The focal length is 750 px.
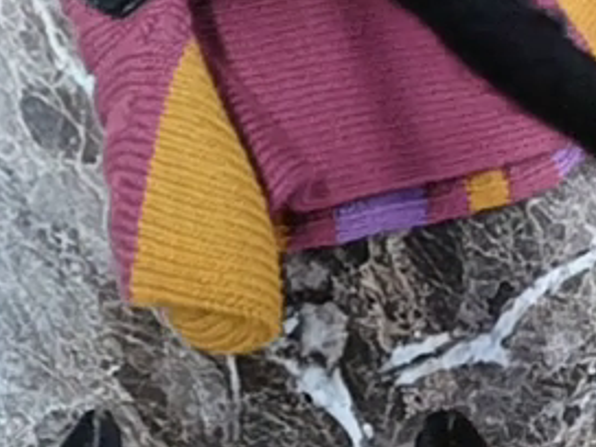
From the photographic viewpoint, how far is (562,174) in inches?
6.61

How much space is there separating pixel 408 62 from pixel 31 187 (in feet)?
0.263

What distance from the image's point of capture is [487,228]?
17.2cm

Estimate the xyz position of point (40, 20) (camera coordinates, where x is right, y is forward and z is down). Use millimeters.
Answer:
(-52, 143, -41)

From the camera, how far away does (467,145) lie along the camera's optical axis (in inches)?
6.12

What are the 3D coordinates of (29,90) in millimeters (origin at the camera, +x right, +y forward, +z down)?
(-54, 143, -26)

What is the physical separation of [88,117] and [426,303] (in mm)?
85

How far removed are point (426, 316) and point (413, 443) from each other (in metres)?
0.030

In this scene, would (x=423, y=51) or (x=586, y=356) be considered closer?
(x=423, y=51)

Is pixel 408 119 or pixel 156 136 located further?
pixel 408 119

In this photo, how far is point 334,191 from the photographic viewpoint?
150mm

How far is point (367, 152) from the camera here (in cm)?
15.0

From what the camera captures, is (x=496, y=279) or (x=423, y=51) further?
(x=496, y=279)

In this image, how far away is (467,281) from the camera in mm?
171

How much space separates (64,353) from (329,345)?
57mm

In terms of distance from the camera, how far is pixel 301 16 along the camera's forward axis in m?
0.145

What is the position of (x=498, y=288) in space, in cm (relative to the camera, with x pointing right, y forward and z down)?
(4.8, 17.4, 1.5)

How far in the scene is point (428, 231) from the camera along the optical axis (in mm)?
168

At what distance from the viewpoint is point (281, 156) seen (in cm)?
14.4

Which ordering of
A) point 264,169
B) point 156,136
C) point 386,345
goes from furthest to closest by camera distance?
point 386,345 > point 264,169 > point 156,136

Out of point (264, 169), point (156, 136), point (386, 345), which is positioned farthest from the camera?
point (386, 345)

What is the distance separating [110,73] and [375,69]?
0.177ft

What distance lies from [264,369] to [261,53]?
2.60 inches
